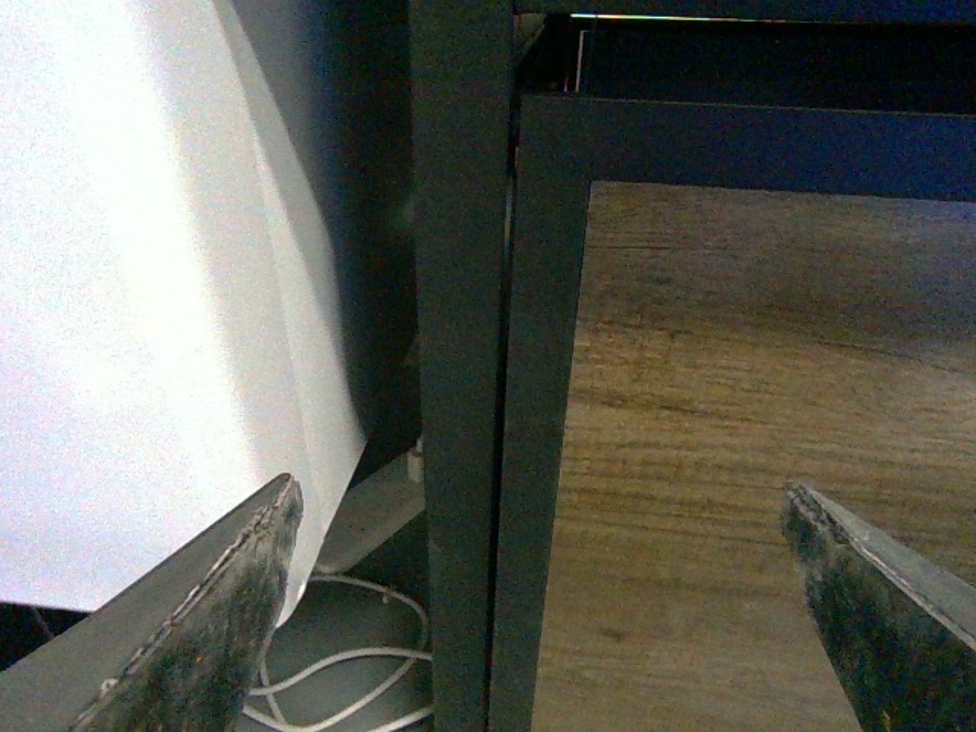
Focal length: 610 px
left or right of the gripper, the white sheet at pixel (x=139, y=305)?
Left!
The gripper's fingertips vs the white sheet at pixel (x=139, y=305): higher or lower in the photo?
The gripper's fingertips are lower in the photo.
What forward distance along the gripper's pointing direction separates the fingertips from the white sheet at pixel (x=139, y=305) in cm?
The white sheet at pixel (x=139, y=305): 9.0 cm.
